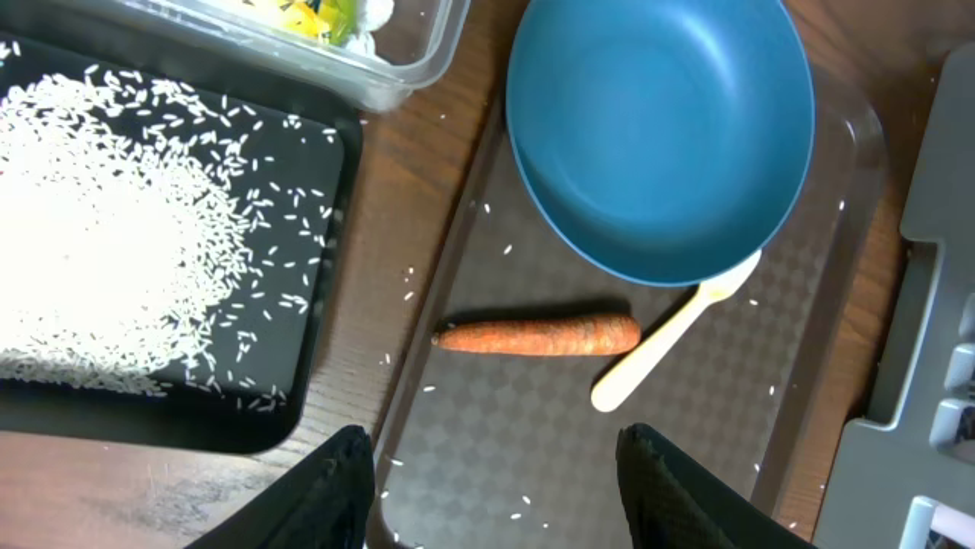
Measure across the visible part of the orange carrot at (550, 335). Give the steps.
Actual span ≈ 13.3 cm
Endpoints: (433, 339), (640, 333)
Span in pixels = √((640 - 433)² + (339 - 333)²) = 207 px
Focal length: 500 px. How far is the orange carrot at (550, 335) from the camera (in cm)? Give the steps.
Depth = focal length · actual span / span in pixels = 500 · 13.3 / 207 = 32.1 cm
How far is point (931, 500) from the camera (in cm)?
33.4
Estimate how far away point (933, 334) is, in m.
0.356
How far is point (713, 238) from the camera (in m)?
0.317
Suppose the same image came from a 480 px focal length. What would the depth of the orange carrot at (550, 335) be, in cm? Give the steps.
Depth = focal length · actual span / span in pixels = 480 · 13.3 / 207 = 30.8 cm
